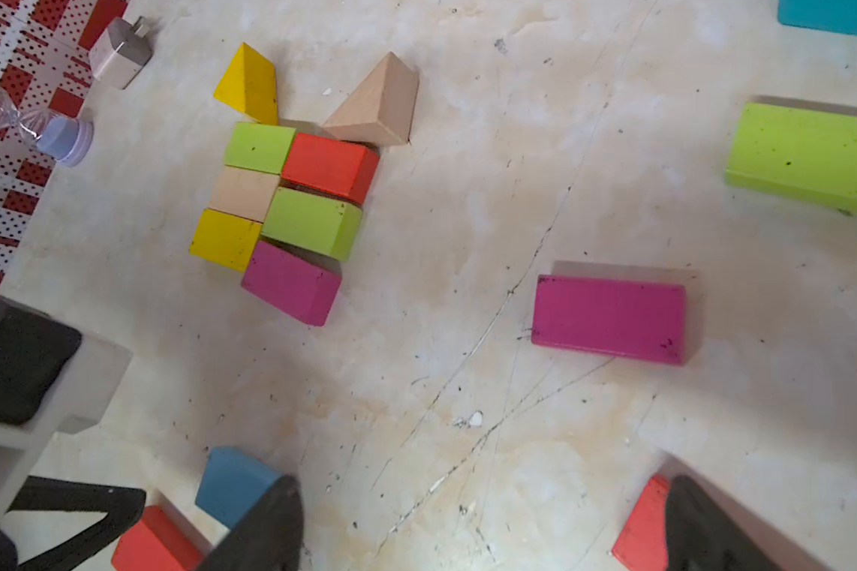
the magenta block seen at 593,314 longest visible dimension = 59 millimetres.
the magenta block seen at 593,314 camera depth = 207 millimetres.
